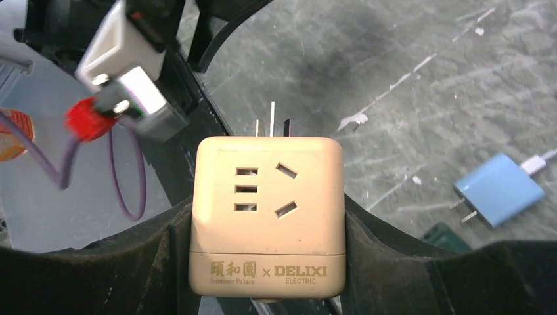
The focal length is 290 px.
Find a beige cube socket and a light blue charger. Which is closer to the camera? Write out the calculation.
Beige cube socket: at (267, 249), depth ≈ 9.6 cm
Light blue charger: at (500, 190), depth ≈ 21.3 cm
Depths: 9.6 < 21.3
Closer: beige cube socket
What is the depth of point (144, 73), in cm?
16.5
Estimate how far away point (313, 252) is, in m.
0.096
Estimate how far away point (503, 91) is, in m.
0.239
